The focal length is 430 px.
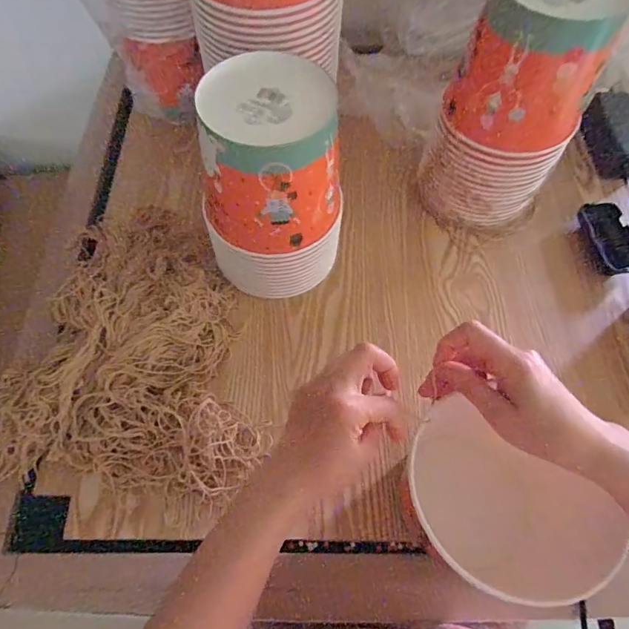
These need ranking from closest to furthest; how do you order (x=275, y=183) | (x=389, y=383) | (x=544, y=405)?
1. (x=544, y=405)
2. (x=389, y=383)
3. (x=275, y=183)

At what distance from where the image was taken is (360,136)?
654 millimetres

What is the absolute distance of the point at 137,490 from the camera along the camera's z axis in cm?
42.6

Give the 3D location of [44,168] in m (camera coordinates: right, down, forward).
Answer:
(-0.686, -0.366, 1.073)

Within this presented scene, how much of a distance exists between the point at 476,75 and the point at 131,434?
528 mm

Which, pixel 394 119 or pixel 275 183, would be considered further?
pixel 394 119

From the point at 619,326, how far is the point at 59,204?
1.241m

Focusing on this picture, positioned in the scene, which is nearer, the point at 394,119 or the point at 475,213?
the point at 475,213

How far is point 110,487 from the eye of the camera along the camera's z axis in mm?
420

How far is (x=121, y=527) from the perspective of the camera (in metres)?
0.412

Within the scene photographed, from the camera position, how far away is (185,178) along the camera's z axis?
62.5cm

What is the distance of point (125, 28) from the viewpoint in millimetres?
579

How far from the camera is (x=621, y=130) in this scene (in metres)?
0.648

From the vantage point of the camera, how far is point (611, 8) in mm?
421

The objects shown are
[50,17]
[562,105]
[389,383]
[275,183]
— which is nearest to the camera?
[389,383]

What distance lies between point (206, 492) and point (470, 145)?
19.28 inches

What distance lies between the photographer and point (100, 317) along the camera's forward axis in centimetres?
44.8

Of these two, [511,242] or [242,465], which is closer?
[242,465]

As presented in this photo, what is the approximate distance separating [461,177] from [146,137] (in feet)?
1.535

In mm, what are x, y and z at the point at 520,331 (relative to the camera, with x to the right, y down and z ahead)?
(252, 23, 537)

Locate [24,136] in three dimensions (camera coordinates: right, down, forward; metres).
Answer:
(-0.697, -0.424, 1.017)

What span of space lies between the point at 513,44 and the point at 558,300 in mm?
296

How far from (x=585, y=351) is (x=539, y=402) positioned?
29.4cm
